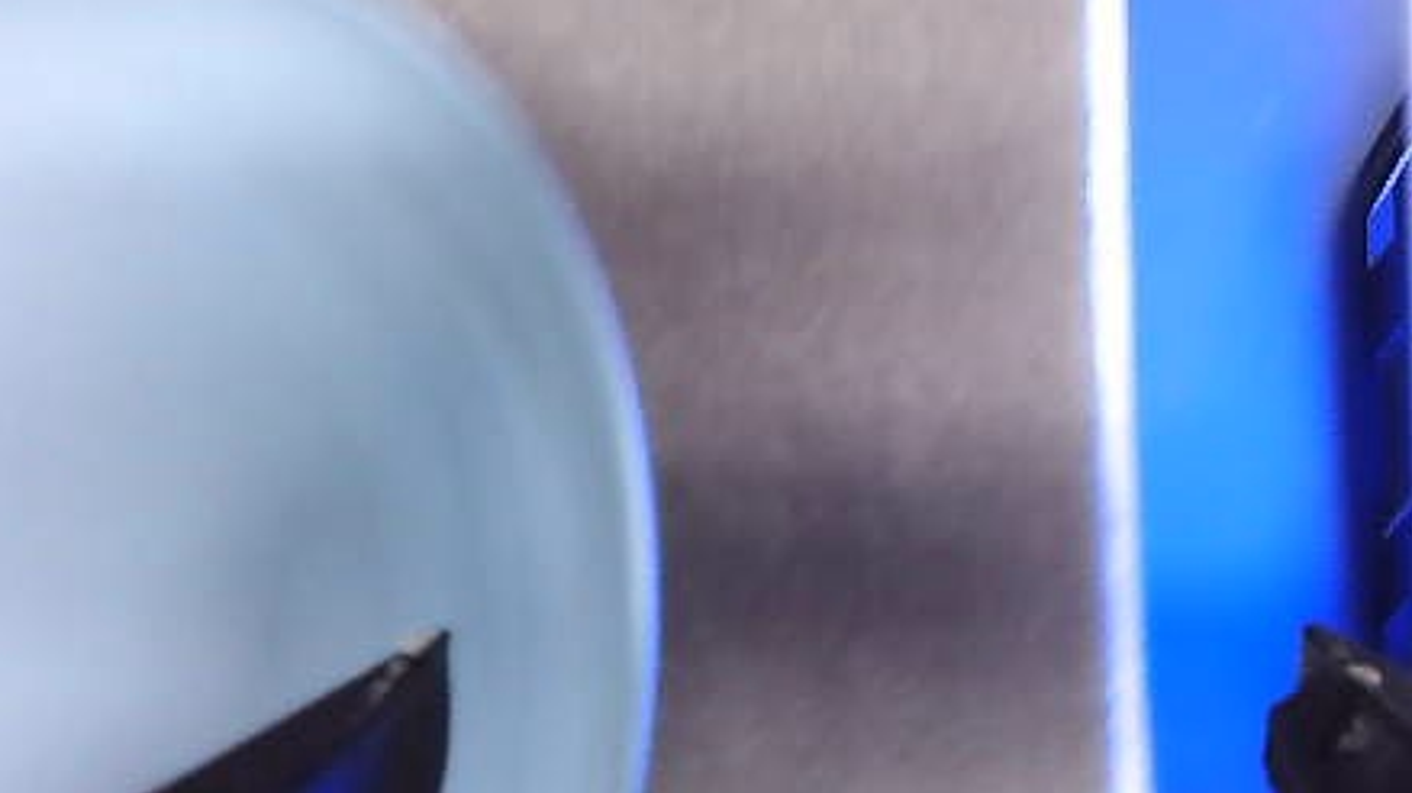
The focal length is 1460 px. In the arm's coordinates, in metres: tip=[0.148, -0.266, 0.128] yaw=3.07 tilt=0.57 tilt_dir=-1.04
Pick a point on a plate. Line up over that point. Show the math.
Plate: at (175, 417)
Spot straight below the gripper: (1115, 615)
Gap right in the picture ≈ -0.127 m
Gap up in the picture ≈ 0.033 m
Picture right, in the arm's axes = (cos(yaw), sin(yaw)) = (cos(3.07), sin(3.07)) = (-0.997, 0.072)
Picture up, in the arm's axes = (-sin(yaw), cos(yaw)) = (-0.072, -0.997)
Move = gap right * picture right + gap up * picture up = -0.127 * (-0.997, 0.072) + 0.033 * (-0.072, -0.997) = (0.124, -0.042) m
New position = tip + move = (0.148, -0.266) + (0.124, -0.042) = (0.272, -0.308) m
Distance to move = sqrt(0.124^2 + (-0.042)^2) = 0.131 m
Lined up to begin with (within 0.02 m)? 0.131 >= 0.02, so no
